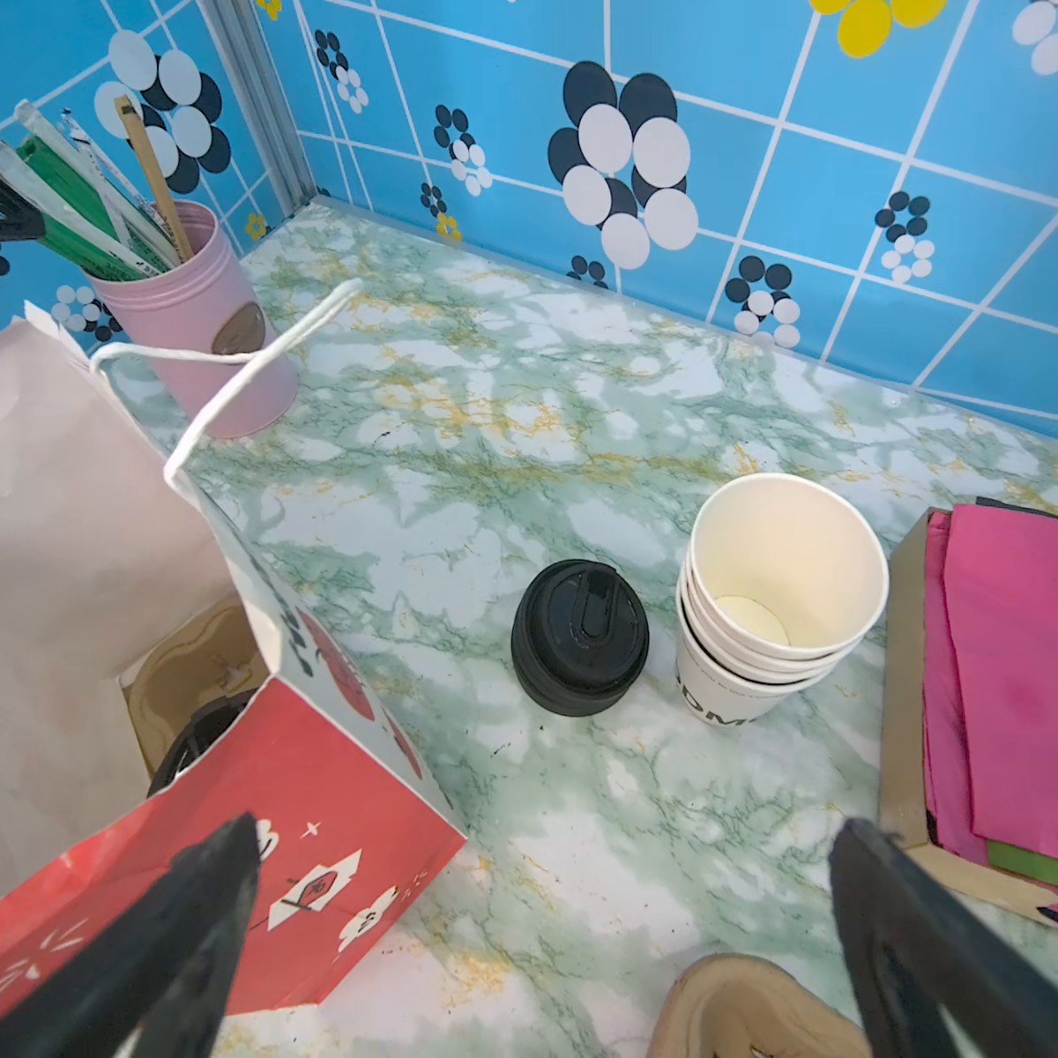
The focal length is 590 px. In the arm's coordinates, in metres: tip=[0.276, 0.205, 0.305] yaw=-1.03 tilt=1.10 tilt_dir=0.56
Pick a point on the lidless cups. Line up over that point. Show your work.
Lidless cups: at (779, 587)
Where the gripper would land: (556, 936)
Gap right in the picture ≈ 0.134 m
Gap up in the picture ≈ 0.154 m
Picture right, in the arm's axes = (cos(yaw), sin(yaw)) = (cos(-1.03), sin(-1.03)) = (0.515, -0.857)
Picture up, in the arm's axes = (-sin(yaw), cos(yaw)) = (0.857, 0.515)
Move = gap right × picture right + gap up × picture up = 0.134 × (0.515, -0.857) + 0.154 × (0.857, 0.515) = (0.201, -0.036) m
New position = tip + move = (0.276, 0.205) + (0.201, -0.036) = (0.477, 0.169) m
Length of the move = √(0.201² + (-0.036)²) = 0.204 m
Lined up before the move (within 0.02 m)? 0.204 ≥ 0.02, so no
